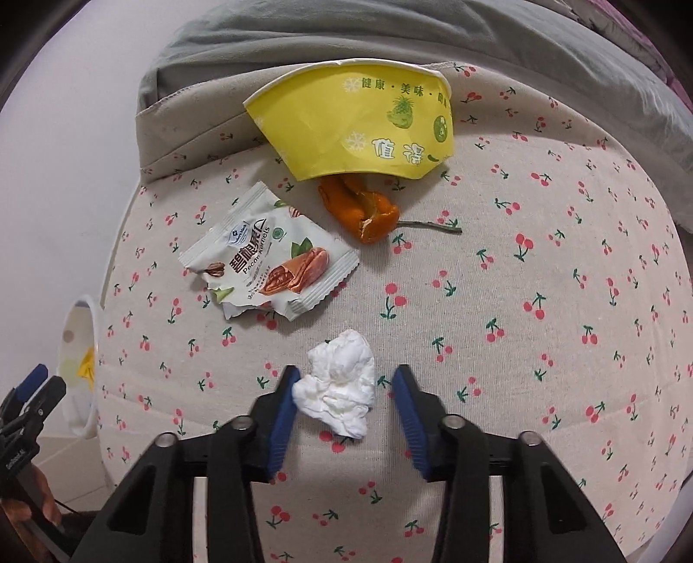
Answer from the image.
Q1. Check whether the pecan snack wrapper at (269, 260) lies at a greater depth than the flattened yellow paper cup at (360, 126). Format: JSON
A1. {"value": true}

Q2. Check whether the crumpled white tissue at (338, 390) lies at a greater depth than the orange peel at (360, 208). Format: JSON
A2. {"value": false}

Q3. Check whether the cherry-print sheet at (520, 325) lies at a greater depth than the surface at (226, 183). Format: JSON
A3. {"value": false}

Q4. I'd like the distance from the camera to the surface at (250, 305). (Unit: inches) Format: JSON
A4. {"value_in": 5.4}

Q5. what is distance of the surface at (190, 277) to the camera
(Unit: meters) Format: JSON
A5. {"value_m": 0.167}

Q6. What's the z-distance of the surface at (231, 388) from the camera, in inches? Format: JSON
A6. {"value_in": 5.5}

